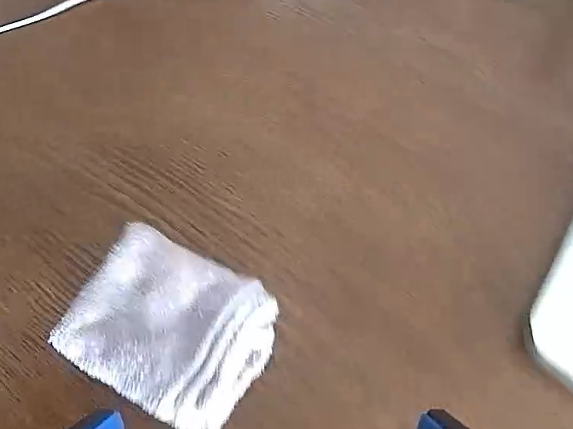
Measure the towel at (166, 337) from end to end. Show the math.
Real size ≈ 8.0 cm
Endpoints: (127, 398), (214, 263)
Apparent size = √((214 − 127)² + (398 − 263)²) = 161 px
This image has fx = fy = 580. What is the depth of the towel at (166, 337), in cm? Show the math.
Distance = focal length × real size ÷ apparent size = 580 × 8.0 ÷ 161 = 28.8 cm
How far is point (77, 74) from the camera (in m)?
0.356
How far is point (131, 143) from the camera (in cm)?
32.8
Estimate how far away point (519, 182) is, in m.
0.314
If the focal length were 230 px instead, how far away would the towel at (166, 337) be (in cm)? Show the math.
Distance = focal length × real size ÷ apparent size = 230 × 8.0 ÷ 161 = 11.4 cm
